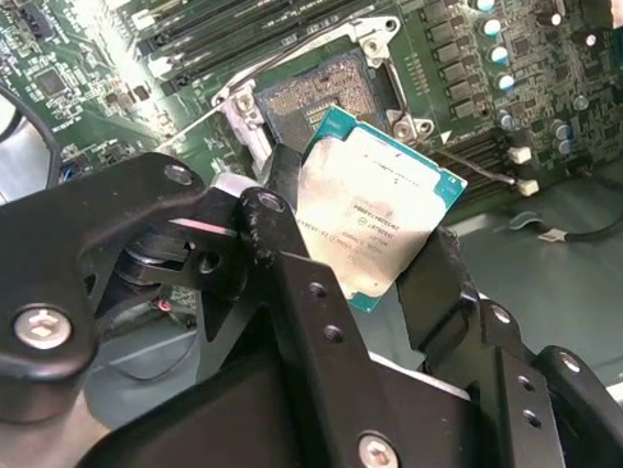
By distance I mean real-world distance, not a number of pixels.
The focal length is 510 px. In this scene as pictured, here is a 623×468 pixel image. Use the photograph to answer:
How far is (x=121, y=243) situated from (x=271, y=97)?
0.187m

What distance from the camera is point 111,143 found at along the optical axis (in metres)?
0.277

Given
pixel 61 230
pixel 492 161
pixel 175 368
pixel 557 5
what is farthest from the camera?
pixel 175 368

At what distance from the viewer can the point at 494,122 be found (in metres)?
0.274

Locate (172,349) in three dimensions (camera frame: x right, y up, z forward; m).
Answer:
(-0.088, -0.073, 0.322)

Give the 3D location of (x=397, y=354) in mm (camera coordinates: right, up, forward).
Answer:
(41, -57, 239)

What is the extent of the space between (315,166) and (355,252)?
0.027m

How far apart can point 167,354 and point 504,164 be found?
0.762 ft

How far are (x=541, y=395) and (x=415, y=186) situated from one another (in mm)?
67

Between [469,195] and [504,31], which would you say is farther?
[469,195]

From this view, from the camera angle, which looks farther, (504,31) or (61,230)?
(504,31)

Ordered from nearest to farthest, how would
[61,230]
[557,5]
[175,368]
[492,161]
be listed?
[61,230] → [557,5] → [492,161] → [175,368]

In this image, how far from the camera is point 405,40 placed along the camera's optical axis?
10.01 inches

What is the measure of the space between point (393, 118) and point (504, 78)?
59 mm

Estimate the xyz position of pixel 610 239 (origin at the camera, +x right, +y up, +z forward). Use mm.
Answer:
(144, -3, 238)

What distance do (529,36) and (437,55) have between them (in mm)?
49

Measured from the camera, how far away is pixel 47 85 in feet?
0.861

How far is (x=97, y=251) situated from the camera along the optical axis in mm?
84

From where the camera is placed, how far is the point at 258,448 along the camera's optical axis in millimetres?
66

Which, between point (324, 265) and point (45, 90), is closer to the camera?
point (324, 265)

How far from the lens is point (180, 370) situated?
300mm

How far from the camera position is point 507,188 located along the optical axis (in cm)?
28.9

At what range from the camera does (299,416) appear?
70 mm
